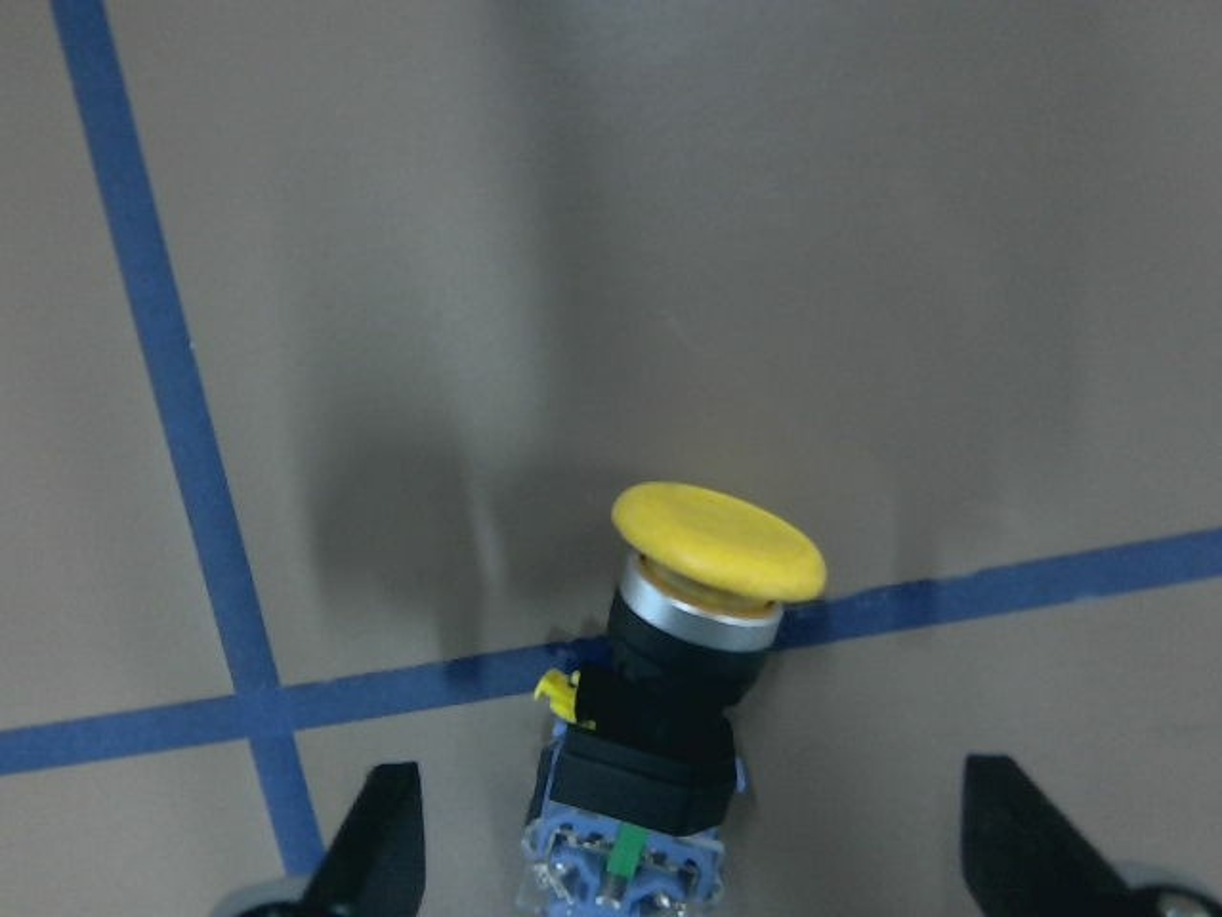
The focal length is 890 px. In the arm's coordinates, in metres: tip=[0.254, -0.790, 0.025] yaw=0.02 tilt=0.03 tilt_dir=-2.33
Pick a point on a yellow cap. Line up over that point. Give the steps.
Yellow cap: at (722, 543)
Where the gripper would land: (684, 779)
Gap right in the image ≈ 0.007 m
Gap up in the image ≈ 0.046 m
Image right, in the arm's axes = (cos(yaw), sin(yaw)) = (cos(0.02), sin(0.02)) = (1.000, 0.020)
Image up, in the arm's axes = (-sin(yaw), cos(yaw)) = (-0.020, 1.000)
Move = gap right × image right + gap up × image up = 0.007 × (1.000, 0.020) + 0.046 × (-0.020, 1.000) = (0.006, 0.046) m
Goal = tip + move = (0.254, -0.790) + (0.006, 0.046) = (0.260, -0.744) m
Distance to move = √(0.006² + 0.046²) = 0.046 m
Lined up to begin with (within 0.02 m)? 0.046 ≥ 0.02, so no
